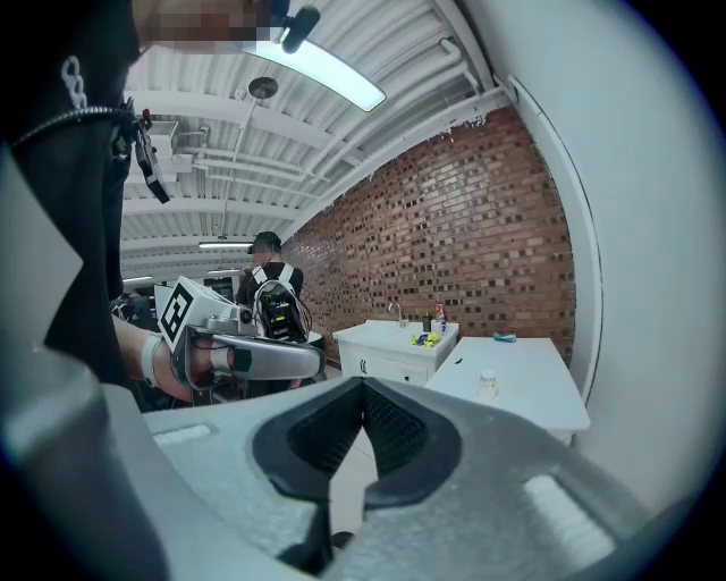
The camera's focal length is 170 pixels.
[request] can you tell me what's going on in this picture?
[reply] it's a fisheye view over a gripper in a room with a brick wall, a white sink cabinet and a white table, with someone close by on the left and another person wearing a backpack further back.
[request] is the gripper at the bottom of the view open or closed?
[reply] the gripper looks closed, with its black tips meeting at the front.
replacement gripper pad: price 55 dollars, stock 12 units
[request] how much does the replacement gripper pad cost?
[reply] the replacement gripper pad costs 55 dollars.
[request] Which is more close to camera, the backpack located at column 273, row 301 or the spot located at column 488, row 385? Return JSON.
[reply] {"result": "spot located at column 488, row 385"}
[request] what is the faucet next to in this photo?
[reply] the faucet is at the white sink cabinet, against the brick wall.
